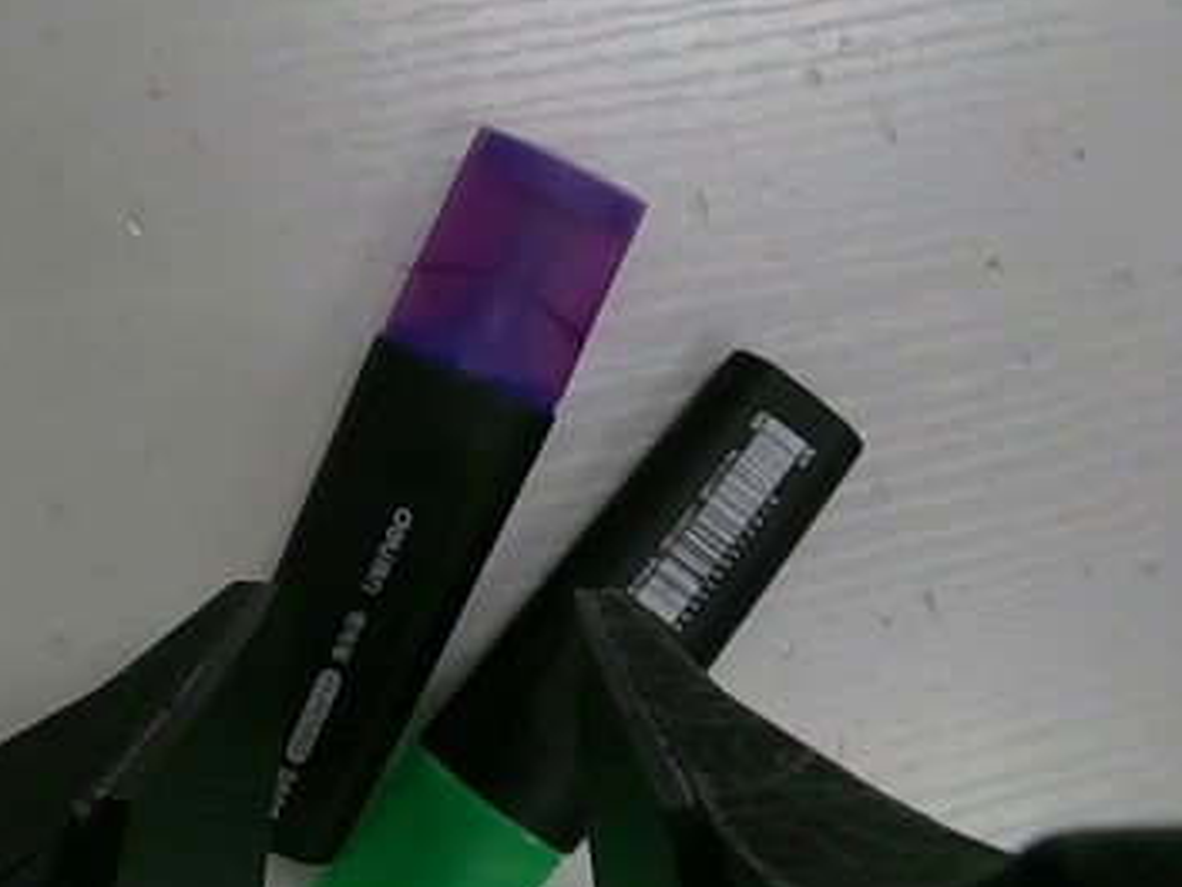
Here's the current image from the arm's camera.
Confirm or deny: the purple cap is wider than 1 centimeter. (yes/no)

Yes

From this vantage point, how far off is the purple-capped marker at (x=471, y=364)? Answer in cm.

18 centimeters

